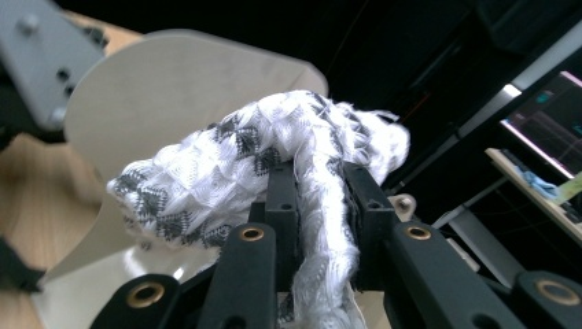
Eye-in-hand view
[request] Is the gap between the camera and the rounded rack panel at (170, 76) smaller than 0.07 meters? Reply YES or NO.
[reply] NO
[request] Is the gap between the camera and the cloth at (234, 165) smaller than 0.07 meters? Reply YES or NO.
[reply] NO
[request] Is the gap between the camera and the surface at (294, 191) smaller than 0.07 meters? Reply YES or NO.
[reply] NO
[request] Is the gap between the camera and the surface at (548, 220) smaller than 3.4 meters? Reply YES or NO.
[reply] YES
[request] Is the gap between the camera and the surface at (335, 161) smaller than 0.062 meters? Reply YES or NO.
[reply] NO
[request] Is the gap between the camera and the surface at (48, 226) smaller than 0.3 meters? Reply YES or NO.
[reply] YES
